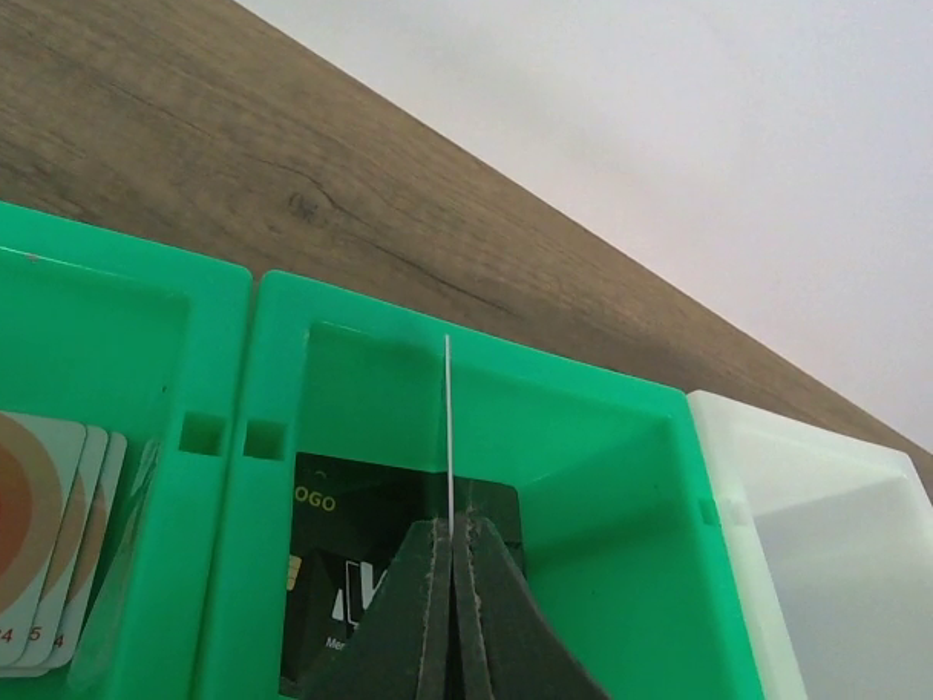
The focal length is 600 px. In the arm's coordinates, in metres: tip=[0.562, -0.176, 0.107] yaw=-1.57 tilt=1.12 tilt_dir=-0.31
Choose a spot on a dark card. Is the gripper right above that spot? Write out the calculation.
Dark card: pixel (327, 570)
Going straight down, the gripper lands at: (286, 625)
Offset right in the picture ≈ 0.009 m
Offset up in the picture ≈ 0.014 m
Picture right, in the arm's axes = (cos(yaw), sin(yaw)) = (cos(-1.57), sin(-1.57)) = (0.001, -1.000)
Picture up, in the arm's axes = (-sin(yaw), cos(yaw)) = (1.000, 0.001)
Move = offset right × picture right + offset up × picture up = 0.009 × (0.001, -1.000) + 0.014 × (1.000, 0.001) = (0.014, -0.009) m
New position = tip + move = (0.562, -0.176) + (0.014, -0.009) = (0.576, -0.185) m
Distance to move = √(0.014² + (-0.009)²) = 0.017 m
Lined up (within 0.02 m)? 0.017 < 0.02, so yes
